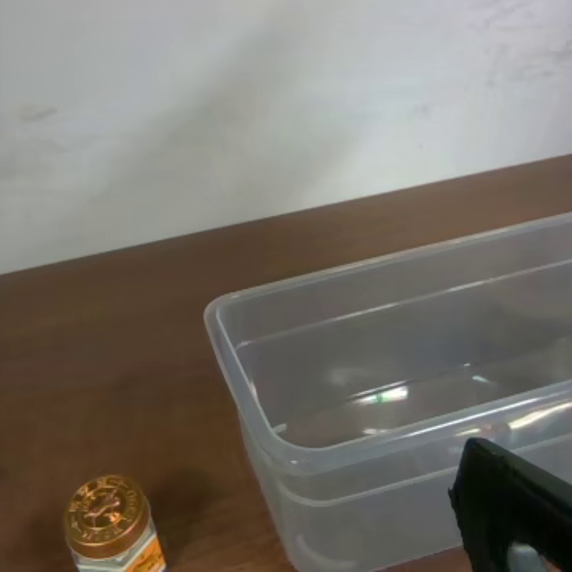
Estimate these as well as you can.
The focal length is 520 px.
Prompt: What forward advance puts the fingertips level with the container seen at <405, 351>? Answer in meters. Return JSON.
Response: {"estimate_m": 0.218}

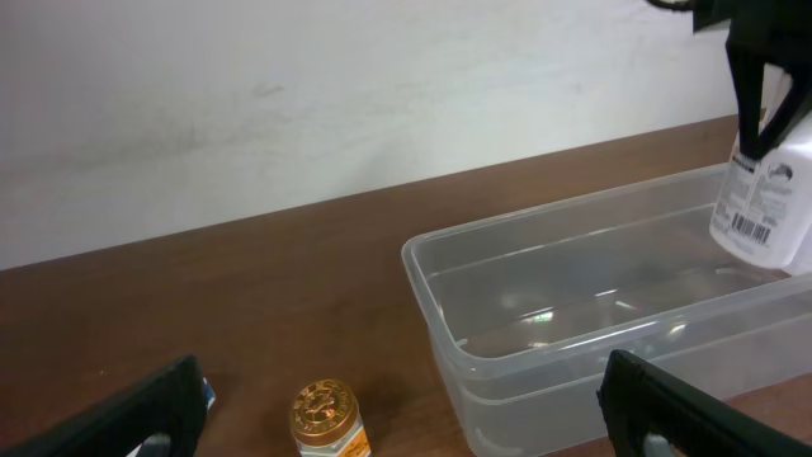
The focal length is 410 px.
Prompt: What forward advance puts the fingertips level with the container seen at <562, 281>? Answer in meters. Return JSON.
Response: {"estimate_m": 0.218}

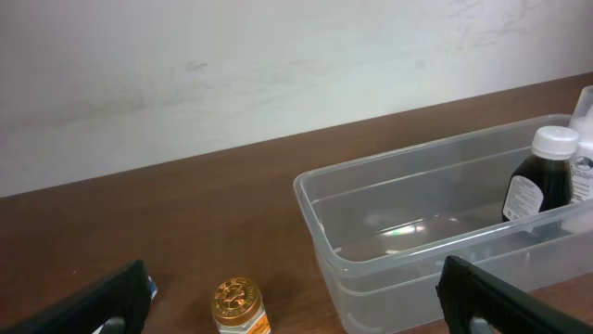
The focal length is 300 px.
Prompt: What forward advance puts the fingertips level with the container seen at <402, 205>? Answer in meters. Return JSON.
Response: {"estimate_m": 0.216}

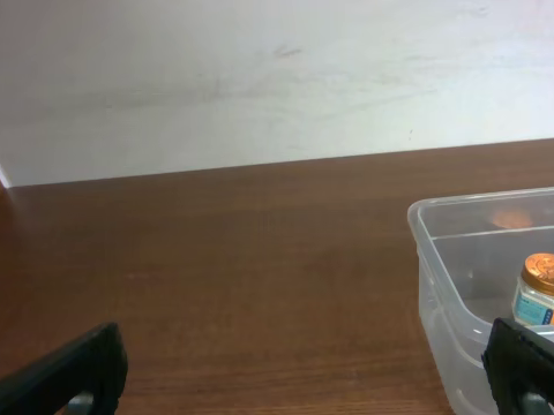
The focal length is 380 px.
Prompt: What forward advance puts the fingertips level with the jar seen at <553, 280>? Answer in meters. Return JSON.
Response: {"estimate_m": 0.142}

